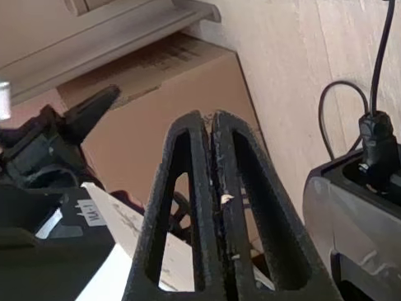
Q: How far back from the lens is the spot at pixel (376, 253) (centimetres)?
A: The camera is 44.8 centimetres from the spot at pixel (376, 253).
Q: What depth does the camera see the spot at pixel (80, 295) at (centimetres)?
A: I'd say 28.2 centimetres.
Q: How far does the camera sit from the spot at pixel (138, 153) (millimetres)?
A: I'd say 1391 millimetres.
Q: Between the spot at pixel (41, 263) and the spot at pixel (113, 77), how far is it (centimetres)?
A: Somewhere around 124.9 centimetres.
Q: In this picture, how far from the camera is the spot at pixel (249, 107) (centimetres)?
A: Maybe 143.3 centimetres.
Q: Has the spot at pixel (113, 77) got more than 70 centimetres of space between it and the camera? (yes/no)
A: yes
